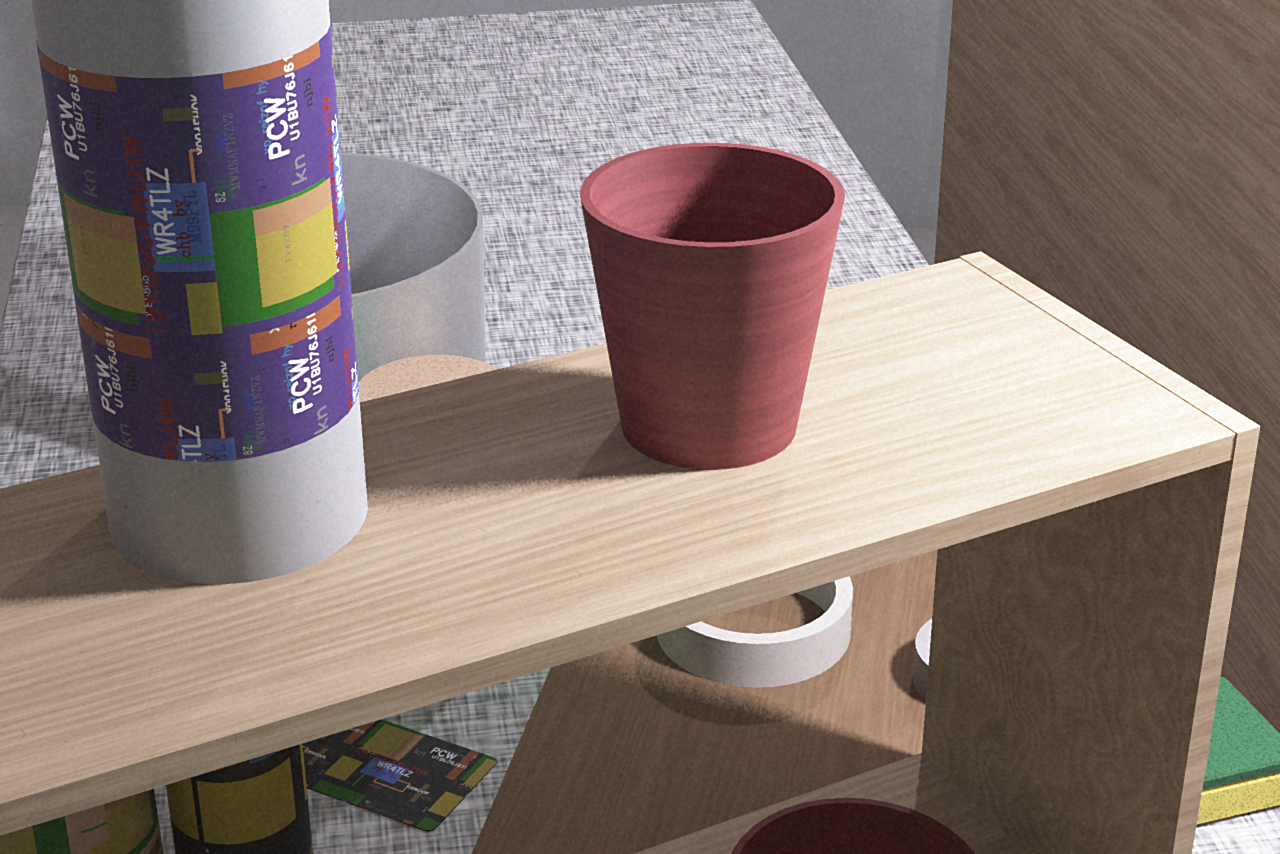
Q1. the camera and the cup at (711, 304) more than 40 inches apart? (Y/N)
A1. N

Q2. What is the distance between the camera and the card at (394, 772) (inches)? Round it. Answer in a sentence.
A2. The card at (394, 772) sits about 36 inches away.

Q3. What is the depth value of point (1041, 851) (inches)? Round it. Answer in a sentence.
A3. I'd estimate 33 inches.

